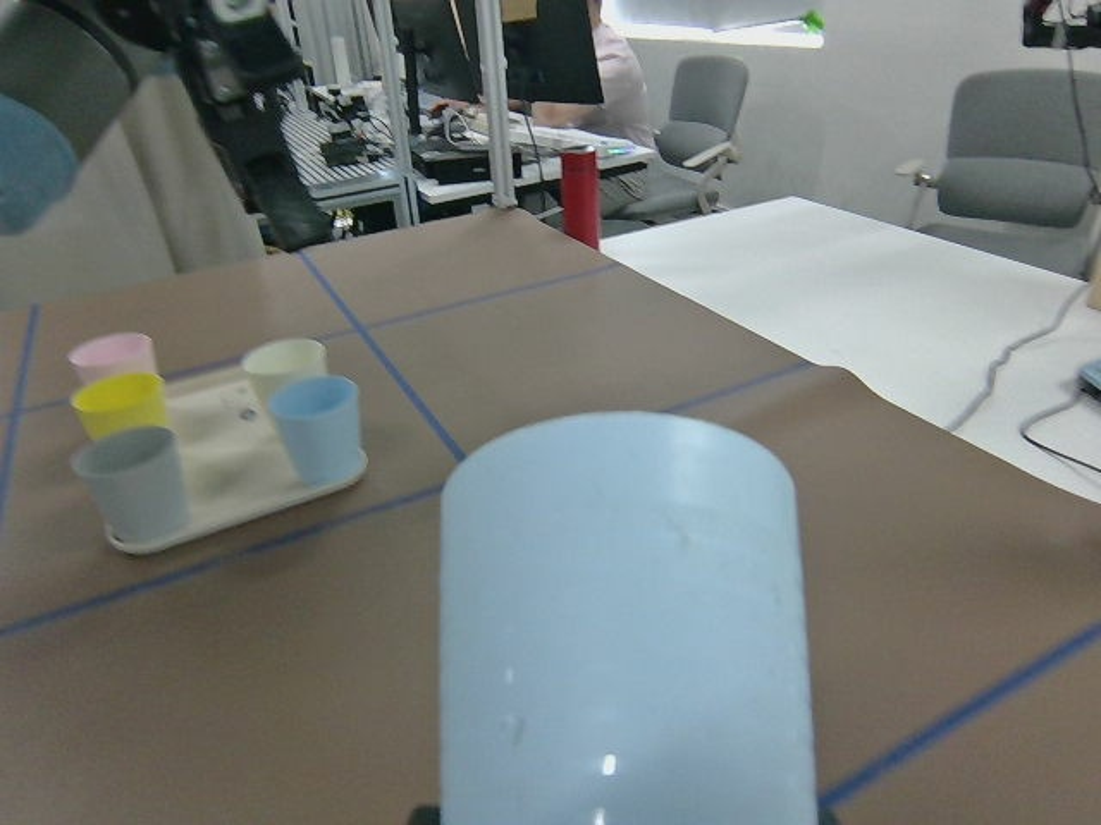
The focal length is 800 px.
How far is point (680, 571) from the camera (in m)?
0.111
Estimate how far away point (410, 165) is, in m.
2.046
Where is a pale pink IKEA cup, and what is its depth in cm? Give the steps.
Location: (116, 353)
Edges: (72, 362), (153, 350)
Size in pixels = sqrt((153 - 72)**2 + (362 - 350)**2) = 82 px
Real size ~ 8.3 cm
Distance from the camera = focal length * real size / size in pixels = 800 * 8.3 / 82 = 81.0 cm
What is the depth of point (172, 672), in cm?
54.5
